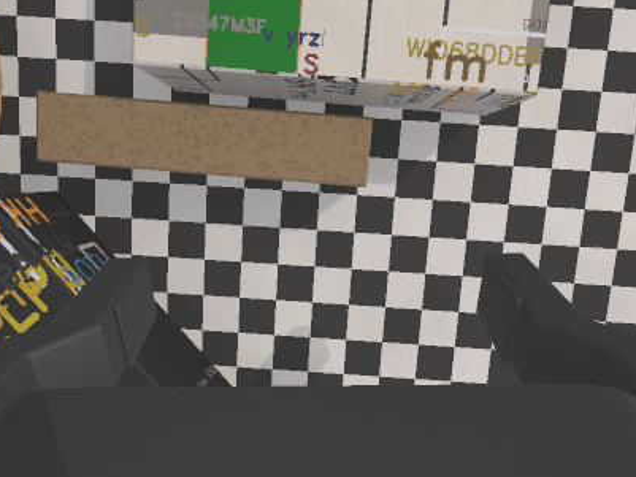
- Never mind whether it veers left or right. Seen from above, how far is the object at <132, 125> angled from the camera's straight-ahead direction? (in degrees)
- ~89°
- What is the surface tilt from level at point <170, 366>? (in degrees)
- ~90°
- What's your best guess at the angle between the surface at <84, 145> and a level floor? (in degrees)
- ~0°
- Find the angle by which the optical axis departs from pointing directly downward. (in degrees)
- ~7°
